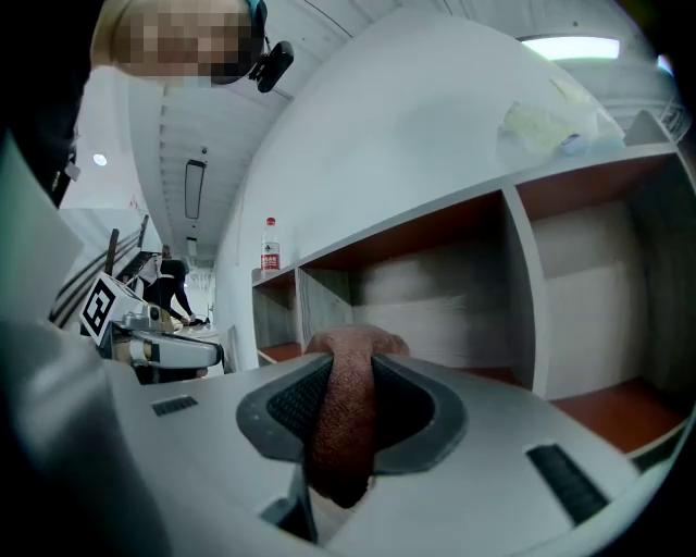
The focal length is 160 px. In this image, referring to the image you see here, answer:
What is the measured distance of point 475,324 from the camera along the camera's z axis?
8.15 inches

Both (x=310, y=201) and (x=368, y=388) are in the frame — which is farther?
(x=310, y=201)

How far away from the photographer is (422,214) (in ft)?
0.480

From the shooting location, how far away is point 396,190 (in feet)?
1.011

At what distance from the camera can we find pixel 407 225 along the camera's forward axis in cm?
16.7

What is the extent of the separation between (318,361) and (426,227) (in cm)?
17.2

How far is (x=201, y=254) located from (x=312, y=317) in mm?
4691

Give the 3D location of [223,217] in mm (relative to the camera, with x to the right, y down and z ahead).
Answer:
(-2240, -1038, 2366)

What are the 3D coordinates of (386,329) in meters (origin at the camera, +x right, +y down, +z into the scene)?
(0.070, 0.105, 0.313)

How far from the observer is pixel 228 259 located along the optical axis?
1705 mm

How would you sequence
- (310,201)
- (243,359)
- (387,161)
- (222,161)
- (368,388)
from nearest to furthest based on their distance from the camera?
(368,388)
(387,161)
(310,201)
(243,359)
(222,161)

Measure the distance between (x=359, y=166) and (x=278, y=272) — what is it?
1.085ft

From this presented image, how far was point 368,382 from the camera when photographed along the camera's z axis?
96mm

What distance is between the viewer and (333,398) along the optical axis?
0.093 m

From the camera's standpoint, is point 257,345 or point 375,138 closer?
point 375,138

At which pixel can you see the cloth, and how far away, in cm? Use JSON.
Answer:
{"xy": [346, 419], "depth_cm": 8.7}

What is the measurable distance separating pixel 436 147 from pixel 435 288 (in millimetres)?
269

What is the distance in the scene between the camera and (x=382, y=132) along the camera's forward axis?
0.330 meters
